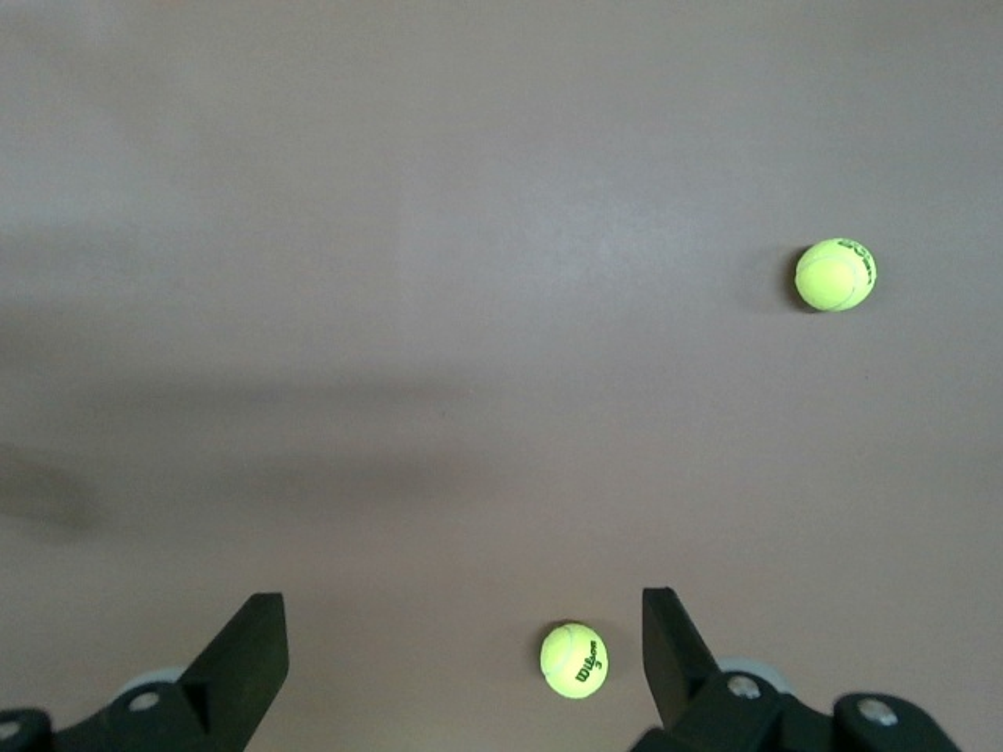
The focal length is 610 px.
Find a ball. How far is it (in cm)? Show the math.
Location: (837, 270)
Opposite edges: (820, 242), (852, 307)
Apparent size = √((852 − 820)² + (307 − 242)²) = 72 px
Actual size ≈ 6.6 cm
Depth = focal length × actual size ÷ apparent size = 610 × 6.6 ÷ 72 = 55.9 cm
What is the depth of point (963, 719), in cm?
66.6
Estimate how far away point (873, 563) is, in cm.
63.9
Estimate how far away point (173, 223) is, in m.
0.578
